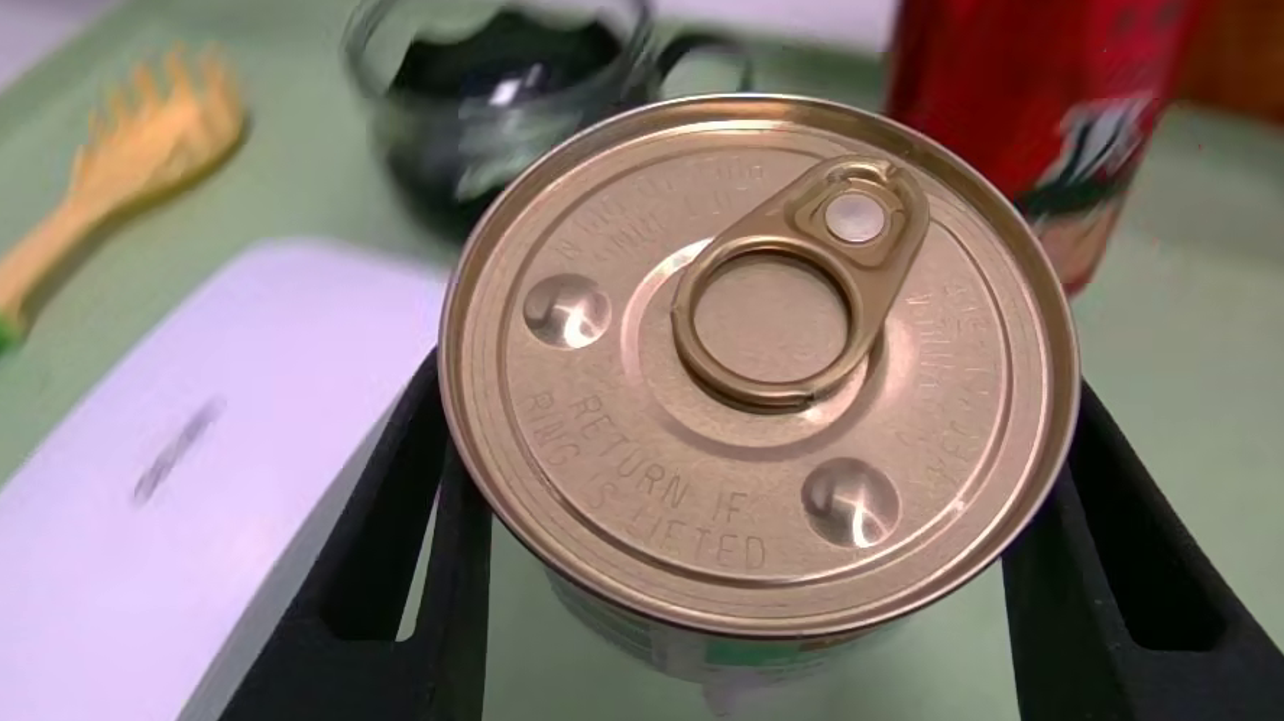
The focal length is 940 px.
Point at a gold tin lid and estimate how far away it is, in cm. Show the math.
Position in the image: (762, 356)
Edge pixels: (440, 367), (1077, 367)
Apparent span = 1077 − 440 = 637 px
Actual span ≈ 6.7 cm
Distance from the camera = focal length × actual span ÷ apparent span = 940 × 6.7 ÷ 637 = 9.9 cm
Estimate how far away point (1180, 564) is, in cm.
8.9
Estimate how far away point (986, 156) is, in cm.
18.3
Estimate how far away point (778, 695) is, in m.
0.175
